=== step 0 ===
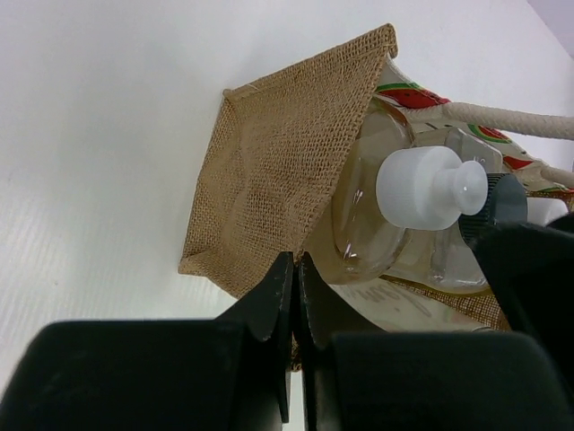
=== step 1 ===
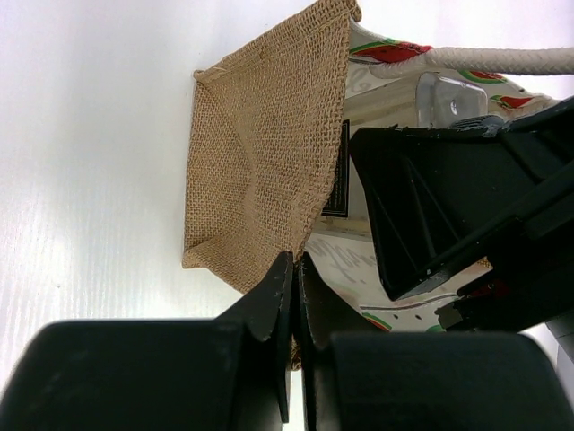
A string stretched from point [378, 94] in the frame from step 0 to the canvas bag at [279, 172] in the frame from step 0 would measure 6 cm.
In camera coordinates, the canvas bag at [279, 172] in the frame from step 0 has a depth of 16 cm.
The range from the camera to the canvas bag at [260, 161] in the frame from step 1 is 18 cm.
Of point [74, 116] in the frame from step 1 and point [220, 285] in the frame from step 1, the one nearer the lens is point [74, 116] in the frame from step 1.
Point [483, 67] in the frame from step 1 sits 13 cm from the camera.
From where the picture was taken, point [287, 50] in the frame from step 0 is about 30 cm away.
